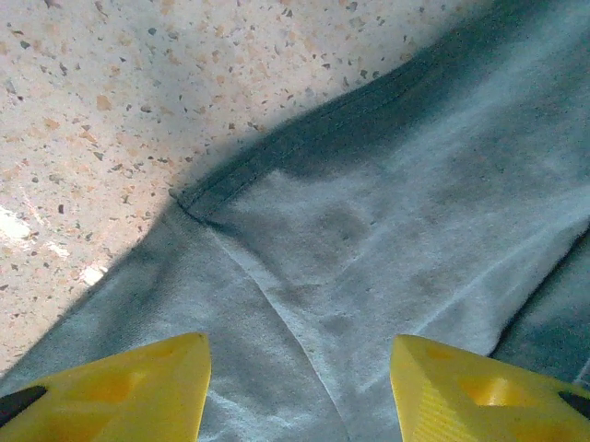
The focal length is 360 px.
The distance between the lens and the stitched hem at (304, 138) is 13.4 cm.
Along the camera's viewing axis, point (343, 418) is 19.2 cm out.
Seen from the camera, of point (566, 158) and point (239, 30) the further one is point (566, 158).
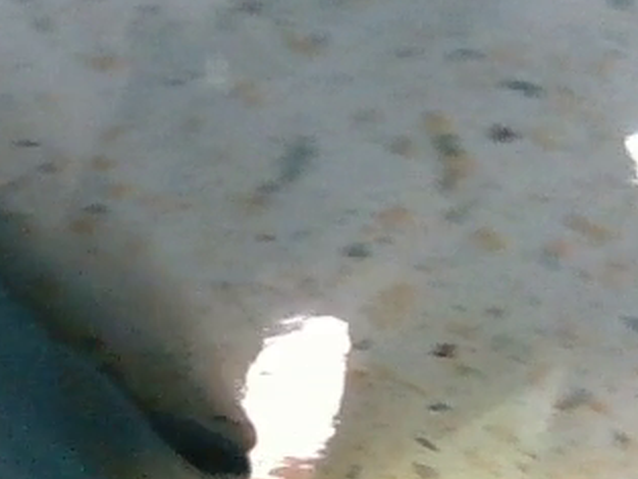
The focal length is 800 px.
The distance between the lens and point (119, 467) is 8.2 cm.
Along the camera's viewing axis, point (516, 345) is 7.7 cm out.
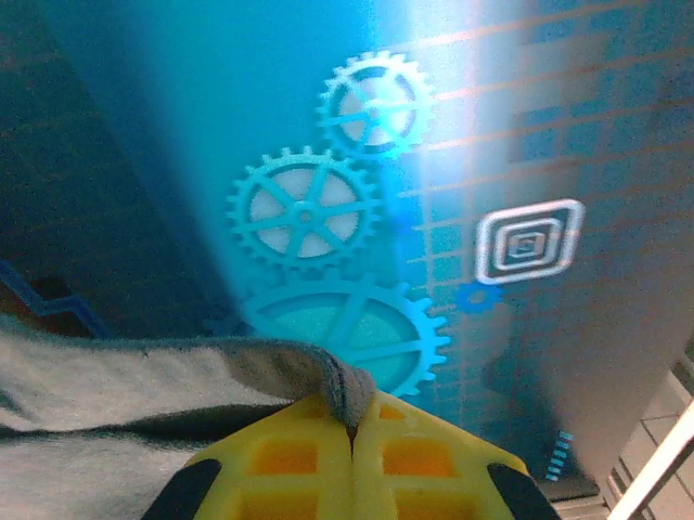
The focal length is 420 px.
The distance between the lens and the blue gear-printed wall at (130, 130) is 28.8 cm.
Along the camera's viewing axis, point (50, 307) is 38.7 cm out.
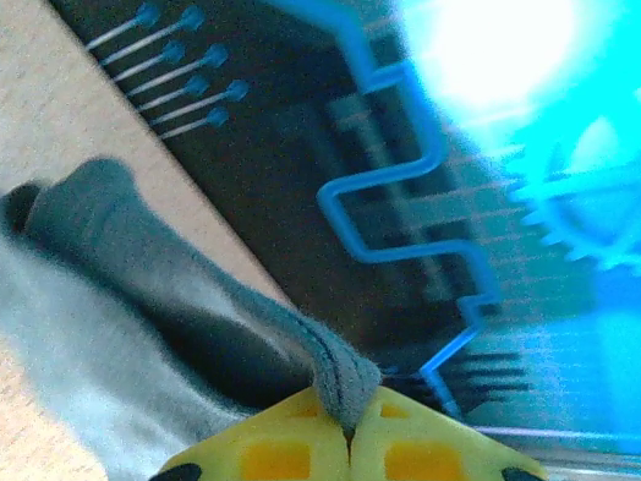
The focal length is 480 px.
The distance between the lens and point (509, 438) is 84.8 cm.
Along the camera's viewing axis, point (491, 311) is 60.7 cm out.
